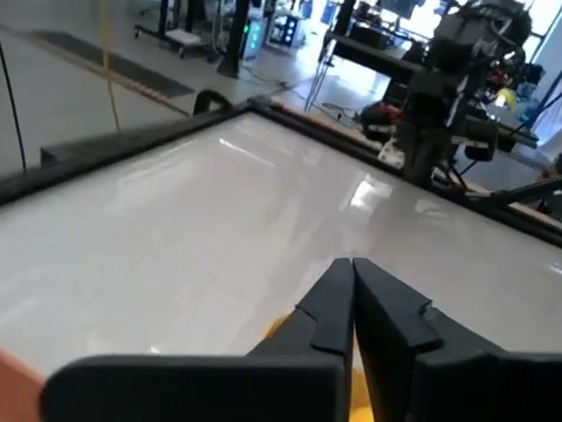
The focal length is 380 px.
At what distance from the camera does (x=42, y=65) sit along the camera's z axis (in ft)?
9.798

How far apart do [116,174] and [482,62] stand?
50.7 centimetres

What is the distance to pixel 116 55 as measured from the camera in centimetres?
352.0

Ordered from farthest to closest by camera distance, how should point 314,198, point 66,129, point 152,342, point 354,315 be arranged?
point 66,129, point 314,198, point 152,342, point 354,315

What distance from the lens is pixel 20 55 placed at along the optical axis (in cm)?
302.7

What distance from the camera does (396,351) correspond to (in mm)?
63

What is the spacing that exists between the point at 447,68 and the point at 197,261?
1.329ft

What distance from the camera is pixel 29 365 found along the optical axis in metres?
0.274

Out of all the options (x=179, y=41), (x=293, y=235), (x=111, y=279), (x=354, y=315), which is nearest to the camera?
(x=354, y=315)

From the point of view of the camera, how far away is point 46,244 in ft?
1.210

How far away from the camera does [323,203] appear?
569mm

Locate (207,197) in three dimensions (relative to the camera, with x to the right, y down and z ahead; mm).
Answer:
(-94, -17, 503)

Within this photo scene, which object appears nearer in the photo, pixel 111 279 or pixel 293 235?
pixel 111 279

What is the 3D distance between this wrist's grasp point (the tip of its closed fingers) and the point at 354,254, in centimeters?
37.7

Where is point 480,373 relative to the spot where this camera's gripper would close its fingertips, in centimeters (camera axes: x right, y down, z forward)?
(0.1, -0.4, -7.1)

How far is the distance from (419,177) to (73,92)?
2.726 meters

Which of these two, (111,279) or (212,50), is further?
(212,50)

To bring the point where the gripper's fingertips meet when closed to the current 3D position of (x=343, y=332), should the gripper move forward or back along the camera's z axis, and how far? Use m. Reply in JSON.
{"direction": "back", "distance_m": 0.044}

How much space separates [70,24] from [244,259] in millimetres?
4631

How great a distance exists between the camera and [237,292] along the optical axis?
0.375 meters

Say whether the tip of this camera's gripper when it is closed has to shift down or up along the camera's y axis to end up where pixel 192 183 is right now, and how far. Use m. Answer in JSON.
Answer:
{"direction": "up", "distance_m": 0.057}

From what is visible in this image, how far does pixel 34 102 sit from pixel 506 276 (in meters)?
2.772

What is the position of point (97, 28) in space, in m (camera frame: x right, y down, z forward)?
(-1.921, -1.920, 4.162)

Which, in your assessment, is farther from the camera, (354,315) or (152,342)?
(152,342)

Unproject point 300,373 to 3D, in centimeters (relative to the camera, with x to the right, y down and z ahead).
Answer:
(0.2, 1.5, 3.4)

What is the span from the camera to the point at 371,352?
80 mm

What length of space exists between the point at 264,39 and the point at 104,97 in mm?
2287
